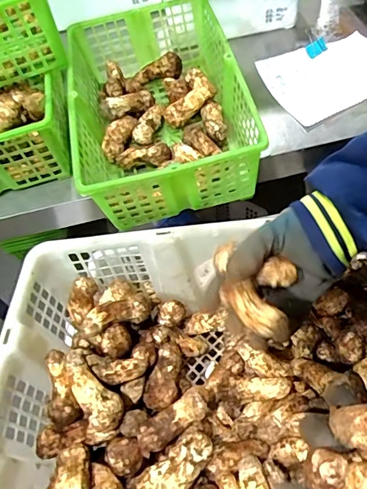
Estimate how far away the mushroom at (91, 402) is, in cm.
44.9
